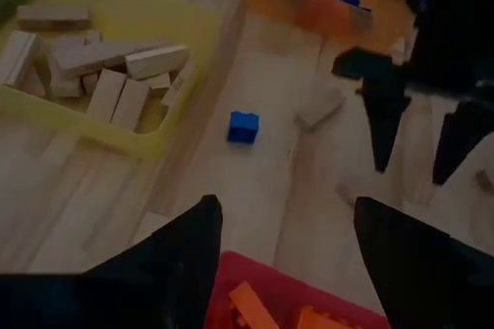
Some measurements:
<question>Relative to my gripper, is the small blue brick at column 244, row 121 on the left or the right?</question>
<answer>Left.</answer>
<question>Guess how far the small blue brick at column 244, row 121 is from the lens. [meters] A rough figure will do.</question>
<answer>Approximately 0.35 metres.</answer>
